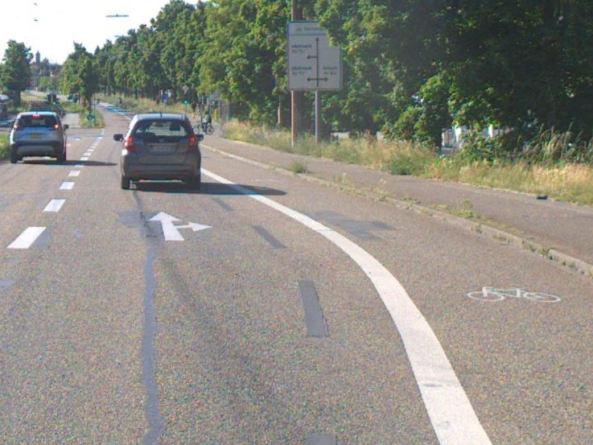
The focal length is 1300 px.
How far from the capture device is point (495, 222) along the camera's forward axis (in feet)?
57.4

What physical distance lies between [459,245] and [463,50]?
54.3 feet

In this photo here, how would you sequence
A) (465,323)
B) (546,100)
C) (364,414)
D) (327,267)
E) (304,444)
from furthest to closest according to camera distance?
(546,100)
(327,267)
(465,323)
(364,414)
(304,444)

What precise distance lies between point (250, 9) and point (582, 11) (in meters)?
40.6

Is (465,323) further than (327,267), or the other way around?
(327,267)

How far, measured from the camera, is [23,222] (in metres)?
17.8

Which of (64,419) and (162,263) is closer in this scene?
(64,419)

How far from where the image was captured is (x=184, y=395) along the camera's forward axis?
7.36m

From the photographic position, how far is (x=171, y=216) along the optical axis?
18950 mm

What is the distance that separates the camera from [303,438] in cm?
643

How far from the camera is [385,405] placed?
7.25 metres

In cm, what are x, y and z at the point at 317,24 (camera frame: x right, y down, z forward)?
(80, -726, 5002)

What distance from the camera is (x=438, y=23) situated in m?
30.5

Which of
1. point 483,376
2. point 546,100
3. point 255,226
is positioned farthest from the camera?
point 546,100

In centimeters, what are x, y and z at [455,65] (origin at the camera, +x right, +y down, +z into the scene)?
(436, -414, 3620)

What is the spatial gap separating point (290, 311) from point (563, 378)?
284cm

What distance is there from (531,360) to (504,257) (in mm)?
5812

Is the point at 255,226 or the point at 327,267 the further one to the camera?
the point at 255,226

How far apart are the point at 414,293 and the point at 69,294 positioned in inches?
117

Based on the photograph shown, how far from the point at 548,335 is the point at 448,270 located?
361cm

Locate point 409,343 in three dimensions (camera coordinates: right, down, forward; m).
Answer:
(0.76, 0.78, 9.10)

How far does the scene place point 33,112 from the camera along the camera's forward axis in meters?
40.1

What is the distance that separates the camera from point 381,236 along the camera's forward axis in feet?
54.0
